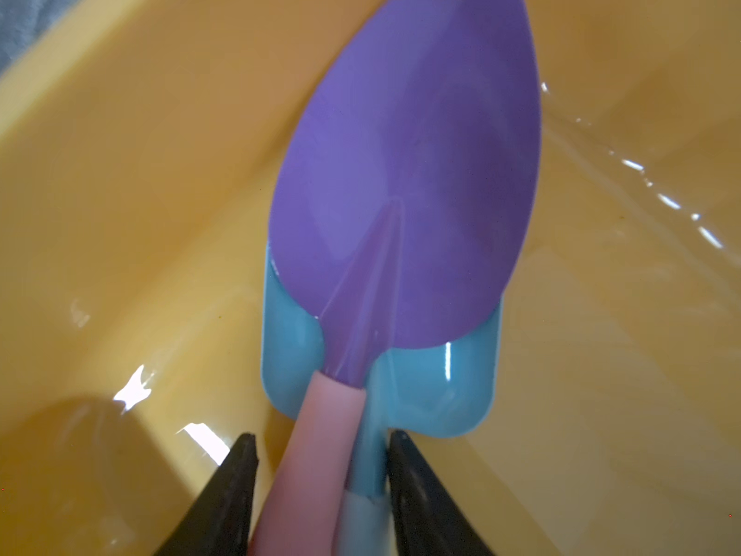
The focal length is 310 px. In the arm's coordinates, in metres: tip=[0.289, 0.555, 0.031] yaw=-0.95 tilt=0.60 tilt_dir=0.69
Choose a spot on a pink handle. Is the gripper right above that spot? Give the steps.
Pink handle: pixel (298, 518)
Spot straight below the gripper: (332, 453)
Offset right in the picture ≈ -0.007 m
Offset up in the picture ≈ -0.005 m
Picture right, in the arm's axes = (cos(yaw), sin(yaw)) = (cos(-0.95), sin(-0.95)) = (0.582, -0.813)
Picture up, in the arm's axes = (-sin(yaw), cos(yaw)) = (0.813, 0.582)
Move = offset right × picture right + offset up × picture up = -0.007 × (0.582, -0.813) + (-0.005) × (0.813, 0.582) = (-0.008, 0.003) m
Goal = tip + move = (0.289, 0.555) + (-0.008, 0.003) = (0.281, 0.558) m
Length of the move = √((-0.008)² + 0.003²) = 0.009 m
Lined up (within 0.02 m)? 0.009 < 0.02, so yes
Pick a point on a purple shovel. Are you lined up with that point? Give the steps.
Purple shovel: pixel (403, 199)
Spot straight below the gripper: (332, 453)
Offset right in the picture ≈ 0.021 m
Offset up in the picture ≈ 0.070 m
Picture right, in the arm's axes = (cos(yaw), sin(yaw)) = (cos(-0.95), sin(-0.95)) = (0.582, -0.813)
Picture up, in the arm's axes = (-sin(yaw), cos(yaw)) = (0.813, 0.582)
Move = offset right × picture right + offset up × picture up = 0.021 × (0.582, -0.813) + 0.070 × (0.813, 0.582) = (0.069, 0.024) m
Goal = tip + move = (0.289, 0.555) + (0.069, 0.024) = (0.358, 0.579) m
Length of the move = √(0.069² + 0.024²) = 0.073 m
Lined up (within 0.02 m)? 0.073 ≥ 0.02, so no
